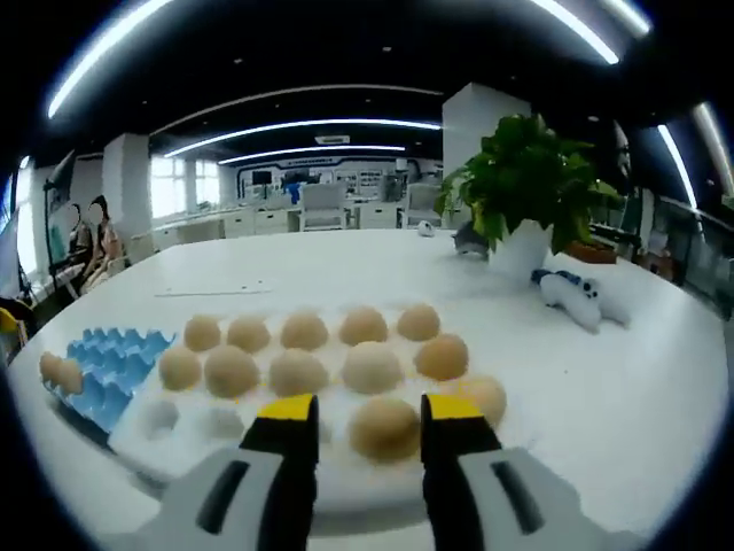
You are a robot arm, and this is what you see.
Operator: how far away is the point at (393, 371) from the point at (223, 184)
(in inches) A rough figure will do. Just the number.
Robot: 294
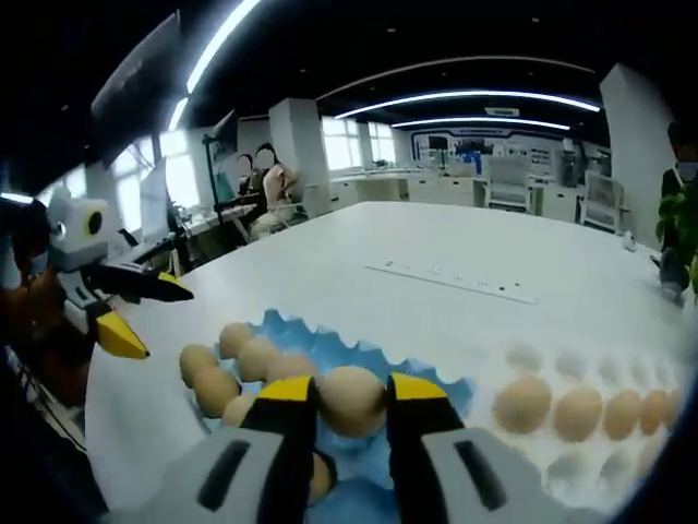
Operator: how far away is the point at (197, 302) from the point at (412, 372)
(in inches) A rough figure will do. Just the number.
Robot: 16
